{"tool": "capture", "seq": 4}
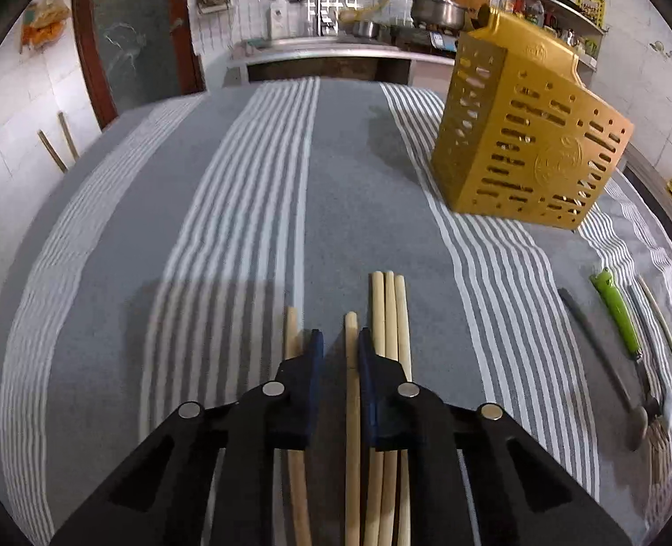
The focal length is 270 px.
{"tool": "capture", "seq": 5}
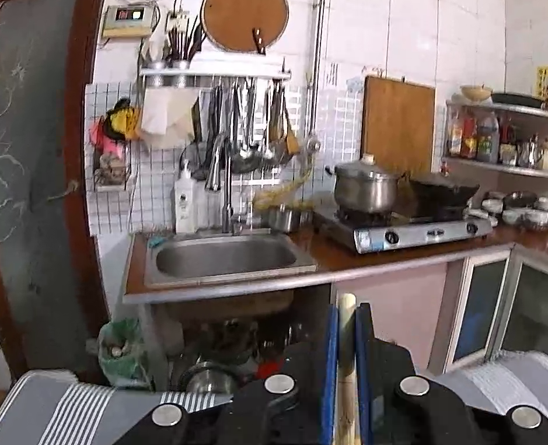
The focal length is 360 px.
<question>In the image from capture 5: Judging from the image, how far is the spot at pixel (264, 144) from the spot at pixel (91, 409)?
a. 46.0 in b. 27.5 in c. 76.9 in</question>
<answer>a.</answer>
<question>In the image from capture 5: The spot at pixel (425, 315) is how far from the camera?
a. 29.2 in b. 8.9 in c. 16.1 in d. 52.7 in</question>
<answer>d.</answer>
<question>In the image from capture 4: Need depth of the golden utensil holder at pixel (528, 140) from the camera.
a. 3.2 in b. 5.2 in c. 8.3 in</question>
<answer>b.</answer>
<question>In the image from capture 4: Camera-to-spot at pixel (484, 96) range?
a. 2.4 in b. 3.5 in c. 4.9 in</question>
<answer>c.</answer>
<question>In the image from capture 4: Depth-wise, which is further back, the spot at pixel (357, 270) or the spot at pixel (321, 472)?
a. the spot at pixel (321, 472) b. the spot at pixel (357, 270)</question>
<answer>b.</answer>
